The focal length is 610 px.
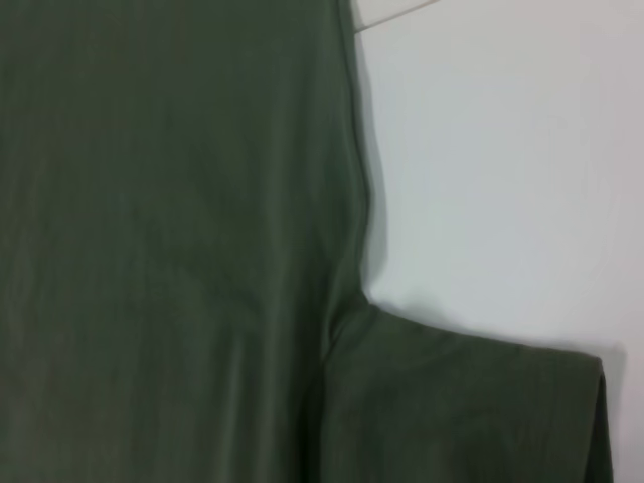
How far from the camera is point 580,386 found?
0.654 ft

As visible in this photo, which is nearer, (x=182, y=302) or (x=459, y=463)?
(x=459, y=463)

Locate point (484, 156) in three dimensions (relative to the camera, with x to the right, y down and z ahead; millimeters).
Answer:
(63, -35, 246)

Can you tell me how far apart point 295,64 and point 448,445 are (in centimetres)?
19.4

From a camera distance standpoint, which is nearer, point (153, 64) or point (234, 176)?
point (234, 176)

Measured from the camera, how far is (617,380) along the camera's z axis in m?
0.198

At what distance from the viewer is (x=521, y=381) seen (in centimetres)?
20.8

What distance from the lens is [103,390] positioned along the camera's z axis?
0.279 metres

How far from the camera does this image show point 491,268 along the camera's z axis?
228 millimetres

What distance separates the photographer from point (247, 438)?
239mm

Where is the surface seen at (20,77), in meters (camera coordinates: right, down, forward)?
(-0.200, -0.107, 0.401)

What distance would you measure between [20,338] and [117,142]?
4.52 inches

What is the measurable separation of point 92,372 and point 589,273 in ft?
0.718

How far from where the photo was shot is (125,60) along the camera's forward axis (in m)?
0.363

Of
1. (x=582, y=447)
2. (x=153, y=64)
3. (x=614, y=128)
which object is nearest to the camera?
(x=582, y=447)

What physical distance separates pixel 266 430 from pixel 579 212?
0.143 meters

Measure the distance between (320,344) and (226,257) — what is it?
0.066 metres

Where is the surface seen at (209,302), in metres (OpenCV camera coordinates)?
(-0.053, 0.027, 0.273)

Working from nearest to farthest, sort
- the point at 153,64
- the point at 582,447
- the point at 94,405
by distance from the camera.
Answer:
the point at 582,447, the point at 94,405, the point at 153,64

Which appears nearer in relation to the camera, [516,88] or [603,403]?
[603,403]

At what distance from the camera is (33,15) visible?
0.423m

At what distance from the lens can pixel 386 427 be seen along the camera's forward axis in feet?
0.726

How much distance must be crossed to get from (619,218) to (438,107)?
3.46 inches
